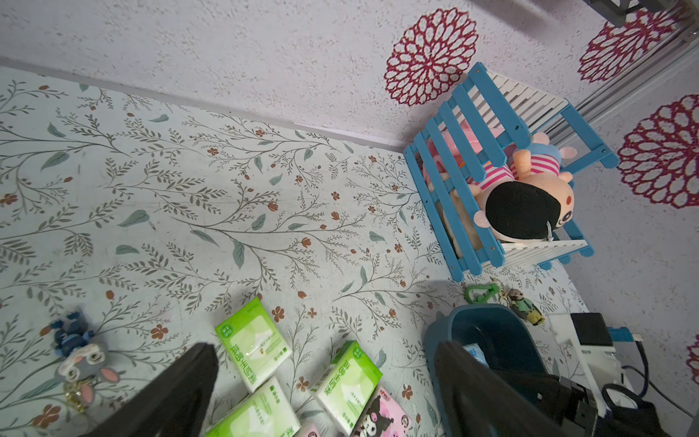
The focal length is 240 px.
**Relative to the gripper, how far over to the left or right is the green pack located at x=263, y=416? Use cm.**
Left: 6.9 cm.

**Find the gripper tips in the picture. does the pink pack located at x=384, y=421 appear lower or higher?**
Lower.

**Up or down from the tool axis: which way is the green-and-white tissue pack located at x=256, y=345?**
Down.

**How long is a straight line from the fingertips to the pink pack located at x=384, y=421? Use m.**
About 0.261 m.

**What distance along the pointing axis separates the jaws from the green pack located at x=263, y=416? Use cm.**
About 7.2 cm.

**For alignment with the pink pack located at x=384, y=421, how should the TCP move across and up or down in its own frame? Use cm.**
Right: 6.1 cm, down: 23.8 cm.

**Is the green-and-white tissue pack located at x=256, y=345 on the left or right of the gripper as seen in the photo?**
Left.

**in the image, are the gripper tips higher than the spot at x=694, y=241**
No.

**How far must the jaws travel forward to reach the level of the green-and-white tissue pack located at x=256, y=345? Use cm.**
About 12.0 cm.

